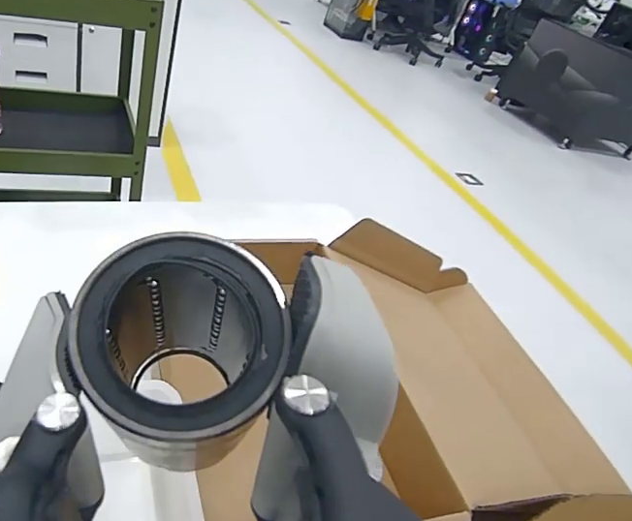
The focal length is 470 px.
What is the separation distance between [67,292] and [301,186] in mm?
1647

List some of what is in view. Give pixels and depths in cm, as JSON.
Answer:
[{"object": "bearing", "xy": [186, 437], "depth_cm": 9.0}]

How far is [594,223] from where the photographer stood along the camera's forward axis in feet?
9.042

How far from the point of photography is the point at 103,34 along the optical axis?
1719 millimetres

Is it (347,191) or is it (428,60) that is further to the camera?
(428,60)

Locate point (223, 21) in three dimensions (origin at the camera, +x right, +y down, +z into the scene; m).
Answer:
(-0.746, -1.902, 3.708)

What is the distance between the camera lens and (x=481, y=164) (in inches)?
114.58

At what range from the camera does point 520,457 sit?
496 mm

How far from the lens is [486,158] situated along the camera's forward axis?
3.002m

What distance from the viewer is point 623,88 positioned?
3475 millimetres

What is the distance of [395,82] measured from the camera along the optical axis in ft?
12.170

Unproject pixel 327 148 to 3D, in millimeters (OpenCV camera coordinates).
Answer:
(31, -562, 2453)

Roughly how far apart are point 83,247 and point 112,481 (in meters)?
0.305

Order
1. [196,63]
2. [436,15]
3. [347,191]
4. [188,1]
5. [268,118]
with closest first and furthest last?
[347,191], [268,118], [196,63], [188,1], [436,15]

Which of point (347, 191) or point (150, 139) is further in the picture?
point (347, 191)

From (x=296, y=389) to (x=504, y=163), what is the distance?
125.70 inches

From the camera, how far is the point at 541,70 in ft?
12.106

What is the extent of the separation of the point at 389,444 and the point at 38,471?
0.412m
